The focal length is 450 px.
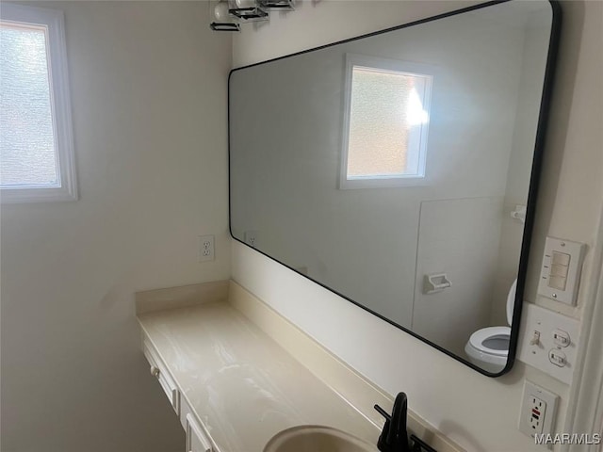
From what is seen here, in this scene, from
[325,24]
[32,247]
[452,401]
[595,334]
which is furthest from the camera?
[32,247]

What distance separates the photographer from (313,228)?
5.33ft

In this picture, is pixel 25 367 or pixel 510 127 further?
pixel 25 367

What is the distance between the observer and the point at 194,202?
2.11 meters

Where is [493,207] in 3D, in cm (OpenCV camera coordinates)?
(41, -4, 97)

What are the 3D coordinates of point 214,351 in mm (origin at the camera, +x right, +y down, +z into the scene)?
(-340, 491, 1760)

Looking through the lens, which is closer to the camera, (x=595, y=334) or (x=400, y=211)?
(x=595, y=334)

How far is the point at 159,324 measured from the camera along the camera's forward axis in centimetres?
200

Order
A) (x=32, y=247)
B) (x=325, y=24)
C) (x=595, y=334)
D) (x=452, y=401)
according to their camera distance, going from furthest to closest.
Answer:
1. (x=32, y=247)
2. (x=325, y=24)
3. (x=452, y=401)
4. (x=595, y=334)

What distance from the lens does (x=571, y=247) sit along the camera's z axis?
0.84 m

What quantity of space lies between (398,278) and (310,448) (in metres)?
0.55

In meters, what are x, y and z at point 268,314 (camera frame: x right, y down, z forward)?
(-0.14, 0.37, 1.91)

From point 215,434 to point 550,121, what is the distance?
3.79ft

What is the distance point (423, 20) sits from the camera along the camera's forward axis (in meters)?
1.10

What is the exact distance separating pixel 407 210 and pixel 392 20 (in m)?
0.51

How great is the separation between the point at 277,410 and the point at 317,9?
1.30 m

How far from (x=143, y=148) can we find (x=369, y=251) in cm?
115

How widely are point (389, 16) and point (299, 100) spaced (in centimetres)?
52

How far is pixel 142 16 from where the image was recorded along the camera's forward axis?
6.13 feet

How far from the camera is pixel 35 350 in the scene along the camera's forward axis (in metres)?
1.88

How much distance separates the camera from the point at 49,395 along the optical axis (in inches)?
76.6

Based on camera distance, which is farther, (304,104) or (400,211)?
(304,104)

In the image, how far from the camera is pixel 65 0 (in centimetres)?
172
